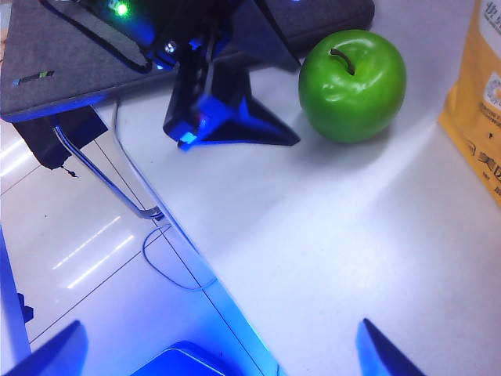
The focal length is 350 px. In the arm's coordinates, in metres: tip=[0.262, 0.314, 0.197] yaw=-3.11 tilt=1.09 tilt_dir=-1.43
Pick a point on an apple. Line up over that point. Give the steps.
Apple: at (352, 87)
Going straight down, the gripper lands at: (292, 368)
Offset right in the image ≈ 0.056 m
Offset up in the image ≈ 0.169 m
Image right, in the arm's axes = (cos(yaw), sin(yaw)) = (cos(-3.11), sin(-3.11)) = (-1.000, -0.032)
Image up, in the arm's axes = (-sin(yaw), cos(yaw)) = (0.032, -1.000)
Move = offset right × image right + offset up × image up = 0.056 × (-1.000, -0.032) + 0.169 × (0.032, -1.000) = (-0.051, -0.171) m
Goal = tip + move = (0.262, 0.314) + (-0.051, -0.171) = (0.211, 0.143) m
Distance to move = √((-0.051)² + (-0.171)²) = 0.178 m
Already lined up (within 0.02 m)? 0.178 ≥ 0.02, so no
